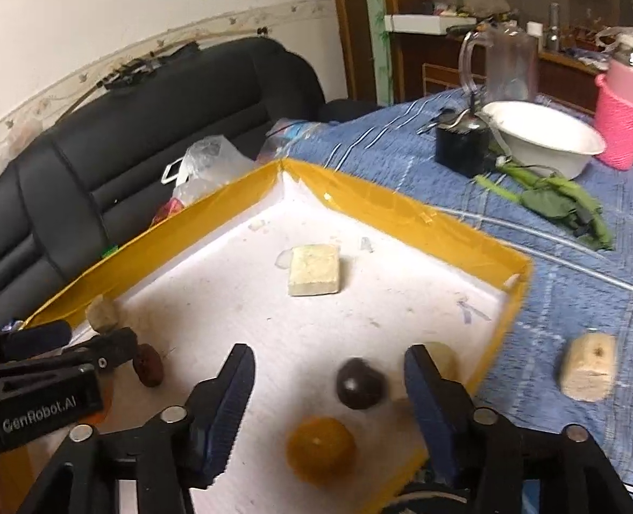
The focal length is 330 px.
Operator: Which is closer: the surface at (47, 217), the surface at (343, 497)?
Robot: The surface at (343, 497)
Operator: Given 27 cm, is the surface at (535, 31) nearer the camera than that? (yes/no)
Robot: No
Operator: Is it the case that the surface at (436, 411) lies farther from the camera than the surface at (191, 285)? (yes/no)
Robot: No
Operator: Checking: how far is the surface at (257, 338) from my camera right now? Give it in centimetres.
Robot: 19.9 cm
Operator: Measure the straight-line distance from the surface at (343, 497) to the surface at (552, 62). Give it in centimetres.
Robot: 93.3 cm
